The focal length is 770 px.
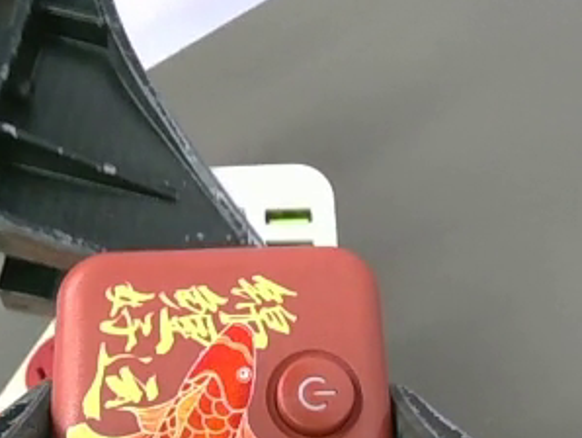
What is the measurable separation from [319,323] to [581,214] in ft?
0.738

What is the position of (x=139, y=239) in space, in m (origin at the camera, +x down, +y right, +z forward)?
(0.005, -0.037, 0.183)

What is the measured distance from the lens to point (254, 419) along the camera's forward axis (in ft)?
0.385

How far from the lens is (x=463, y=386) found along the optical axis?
0.921ft

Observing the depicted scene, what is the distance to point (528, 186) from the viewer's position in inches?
13.25

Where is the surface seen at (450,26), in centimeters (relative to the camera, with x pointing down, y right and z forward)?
(-10.2, 8.5, 42.8)

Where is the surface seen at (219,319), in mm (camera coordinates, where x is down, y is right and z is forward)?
(17, -12, 124)

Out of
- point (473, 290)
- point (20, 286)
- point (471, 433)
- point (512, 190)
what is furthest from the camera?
point (512, 190)

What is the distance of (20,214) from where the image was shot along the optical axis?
180 millimetres

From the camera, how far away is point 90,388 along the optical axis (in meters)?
0.118

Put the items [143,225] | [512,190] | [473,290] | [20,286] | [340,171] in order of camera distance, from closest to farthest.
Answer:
[143,225] < [20,286] < [473,290] < [512,190] < [340,171]

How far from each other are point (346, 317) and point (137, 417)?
0.037 meters

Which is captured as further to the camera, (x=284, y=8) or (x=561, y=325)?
(x=284, y=8)

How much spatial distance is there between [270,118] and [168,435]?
31.8cm

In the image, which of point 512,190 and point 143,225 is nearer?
point 143,225

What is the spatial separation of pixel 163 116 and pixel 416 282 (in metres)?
0.159

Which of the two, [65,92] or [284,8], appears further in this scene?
[284,8]

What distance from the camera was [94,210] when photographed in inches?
7.25

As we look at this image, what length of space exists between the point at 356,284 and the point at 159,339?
0.112 ft

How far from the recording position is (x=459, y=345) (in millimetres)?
293

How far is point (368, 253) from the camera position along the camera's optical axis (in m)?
0.337

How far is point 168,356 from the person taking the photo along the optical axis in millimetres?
121
